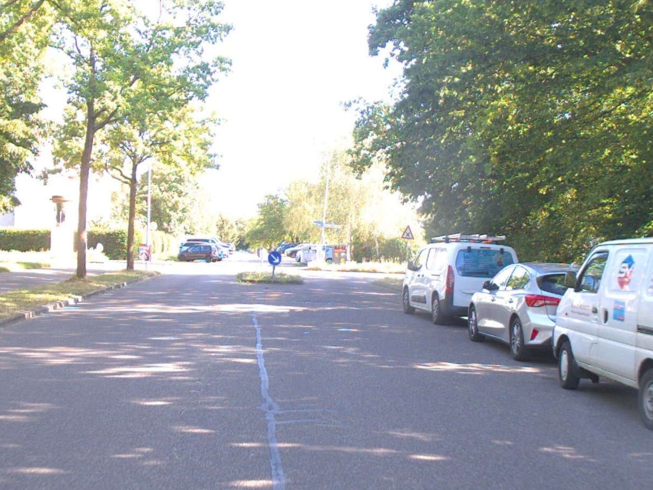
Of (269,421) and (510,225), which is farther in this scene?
(510,225)

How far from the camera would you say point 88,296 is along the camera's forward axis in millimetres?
24928

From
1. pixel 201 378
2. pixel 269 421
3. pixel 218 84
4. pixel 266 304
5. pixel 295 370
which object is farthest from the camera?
pixel 218 84

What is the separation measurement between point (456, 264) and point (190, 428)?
39.0ft

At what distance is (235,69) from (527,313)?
21.2 m

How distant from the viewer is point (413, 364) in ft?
38.9

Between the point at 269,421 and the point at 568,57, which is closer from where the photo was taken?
the point at 269,421

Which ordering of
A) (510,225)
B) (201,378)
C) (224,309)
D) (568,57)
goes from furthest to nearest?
(510,225)
(224,309)
(568,57)
(201,378)

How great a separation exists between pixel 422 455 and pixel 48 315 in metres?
14.6

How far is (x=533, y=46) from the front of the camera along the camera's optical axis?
1816 cm

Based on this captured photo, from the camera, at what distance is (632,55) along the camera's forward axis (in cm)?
1530

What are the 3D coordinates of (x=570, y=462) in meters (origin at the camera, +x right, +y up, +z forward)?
(1.86, -1.58, 6.58)

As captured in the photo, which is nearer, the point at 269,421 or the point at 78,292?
the point at 269,421

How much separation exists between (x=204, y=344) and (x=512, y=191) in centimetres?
1259

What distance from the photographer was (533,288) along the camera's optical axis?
1291cm

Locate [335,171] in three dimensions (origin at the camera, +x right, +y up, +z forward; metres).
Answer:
(0.79, 5.98, 73.65)

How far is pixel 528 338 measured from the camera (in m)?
12.8

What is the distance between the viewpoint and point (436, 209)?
102 feet

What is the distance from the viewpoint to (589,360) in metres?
9.86

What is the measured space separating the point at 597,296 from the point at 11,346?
8862mm

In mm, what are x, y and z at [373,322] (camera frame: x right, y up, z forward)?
(1010, -1597, 18509)

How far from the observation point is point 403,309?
23049 millimetres

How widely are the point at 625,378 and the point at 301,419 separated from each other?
3509mm
